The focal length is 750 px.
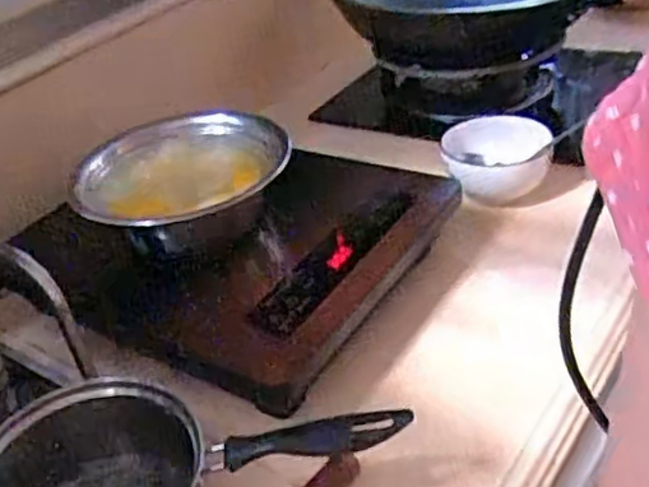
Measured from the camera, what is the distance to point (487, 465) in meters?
0.557

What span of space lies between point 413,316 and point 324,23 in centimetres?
57.5

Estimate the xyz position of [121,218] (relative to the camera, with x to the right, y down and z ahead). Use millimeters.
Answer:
(-176, -21, 631)

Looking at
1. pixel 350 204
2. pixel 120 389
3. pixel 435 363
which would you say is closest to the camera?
pixel 120 389

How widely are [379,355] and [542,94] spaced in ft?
1.637

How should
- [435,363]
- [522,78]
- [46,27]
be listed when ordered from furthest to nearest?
[522,78]
[46,27]
[435,363]

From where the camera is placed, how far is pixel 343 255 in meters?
0.664

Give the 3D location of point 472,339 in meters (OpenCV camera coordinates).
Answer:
(0.125, 0.083, 0.660)

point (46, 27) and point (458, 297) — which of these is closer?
point (458, 297)

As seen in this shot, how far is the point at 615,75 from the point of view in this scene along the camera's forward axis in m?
1.023

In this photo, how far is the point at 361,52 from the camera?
3.636 ft

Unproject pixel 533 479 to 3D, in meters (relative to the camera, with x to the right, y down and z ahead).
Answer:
(0.145, 0.166, 0.543)

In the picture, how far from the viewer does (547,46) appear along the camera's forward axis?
3.172ft

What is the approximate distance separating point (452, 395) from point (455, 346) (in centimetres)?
5.8

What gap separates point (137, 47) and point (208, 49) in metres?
0.118

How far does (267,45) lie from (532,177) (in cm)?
44.7

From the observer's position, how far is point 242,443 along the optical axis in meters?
0.488

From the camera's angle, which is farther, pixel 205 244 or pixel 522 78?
pixel 522 78

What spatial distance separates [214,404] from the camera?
24.07 inches

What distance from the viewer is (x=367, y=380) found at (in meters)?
0.658

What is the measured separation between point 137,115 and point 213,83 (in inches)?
4.66

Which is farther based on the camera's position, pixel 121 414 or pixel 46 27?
pixel 46 27

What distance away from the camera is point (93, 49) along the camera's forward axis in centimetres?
84.3
